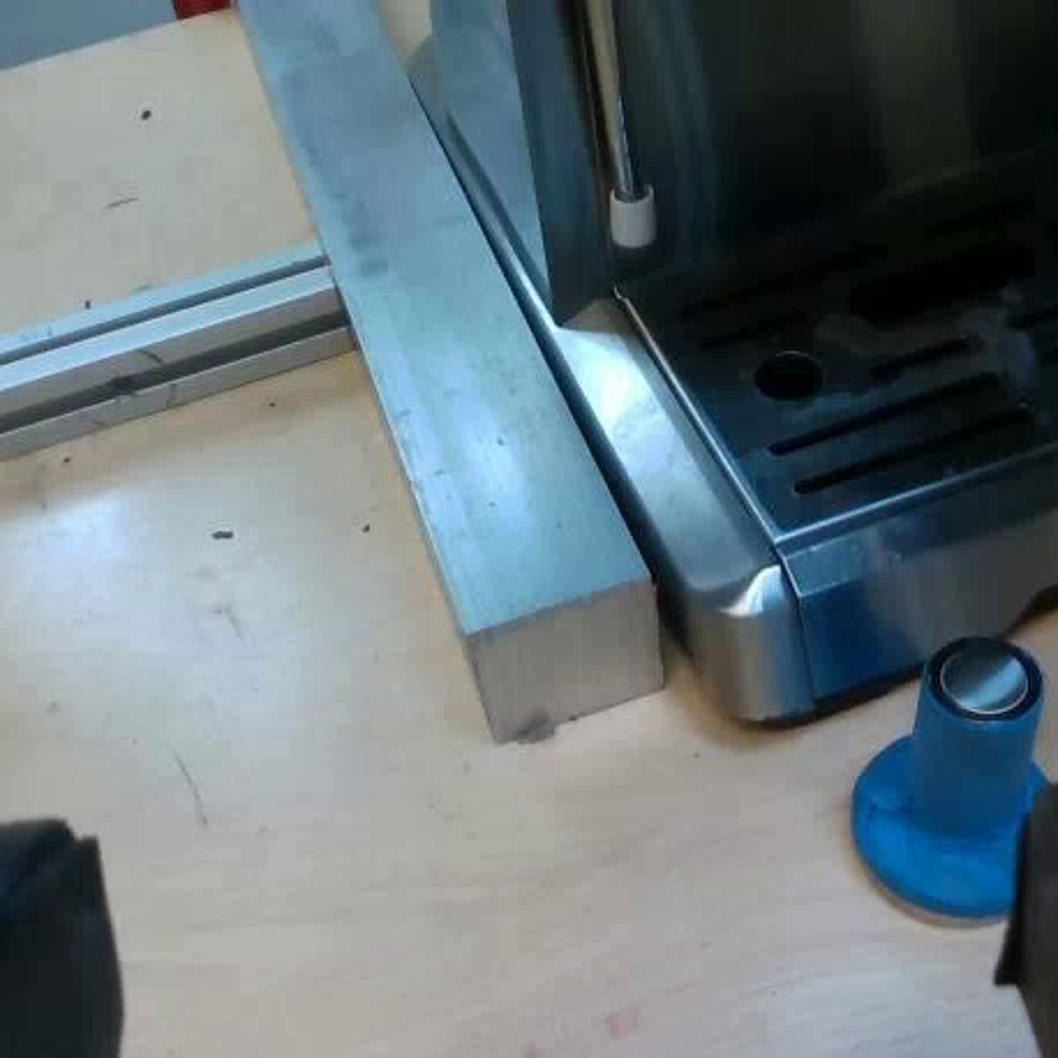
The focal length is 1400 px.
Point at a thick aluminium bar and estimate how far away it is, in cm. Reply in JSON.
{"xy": [546, 578], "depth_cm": 36.1}
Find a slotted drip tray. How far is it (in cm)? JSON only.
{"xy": [1049, 299], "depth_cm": 39.3}
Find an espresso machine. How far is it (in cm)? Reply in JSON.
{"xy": [883, 278], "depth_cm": 41.0}
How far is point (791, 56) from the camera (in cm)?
38.9
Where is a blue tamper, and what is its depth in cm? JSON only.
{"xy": [941, 802], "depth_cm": 32.3}
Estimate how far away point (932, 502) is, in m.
0.354
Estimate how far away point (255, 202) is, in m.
0.578
